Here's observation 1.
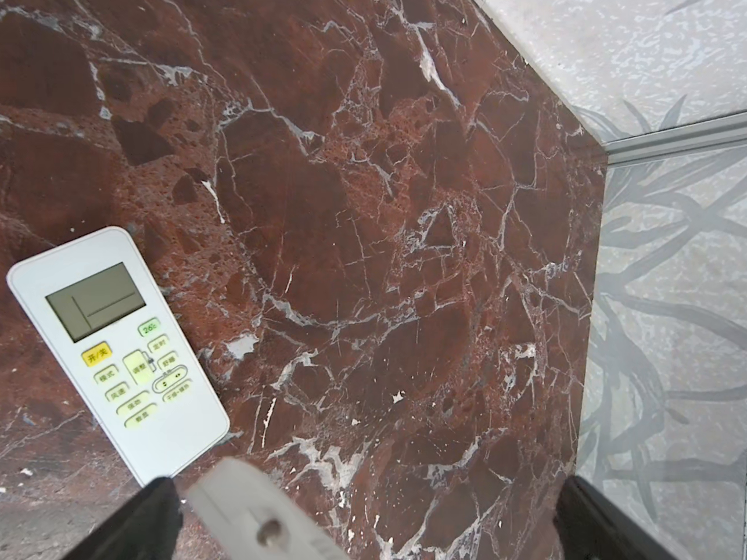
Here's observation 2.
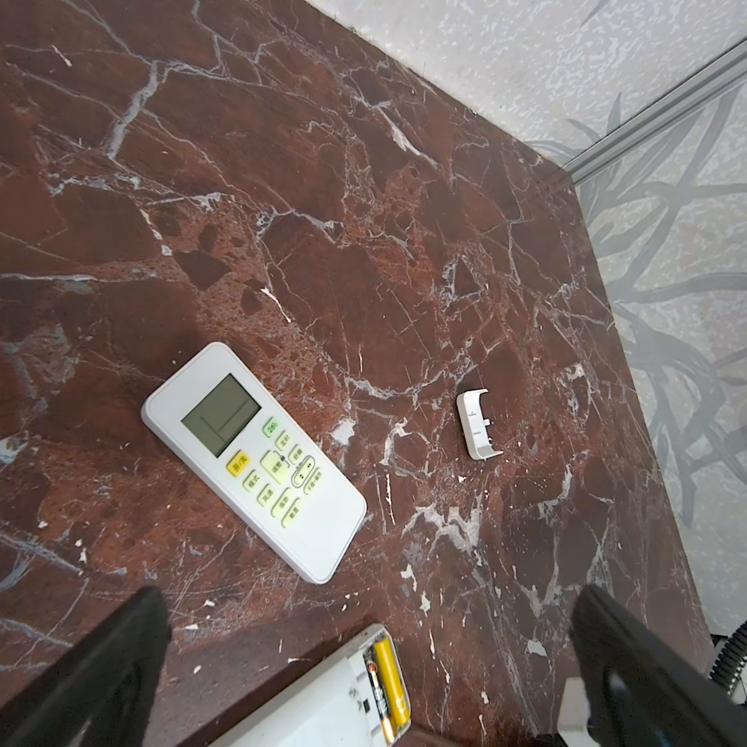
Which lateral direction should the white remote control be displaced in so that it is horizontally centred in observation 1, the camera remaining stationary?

Right

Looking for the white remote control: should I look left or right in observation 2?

Left

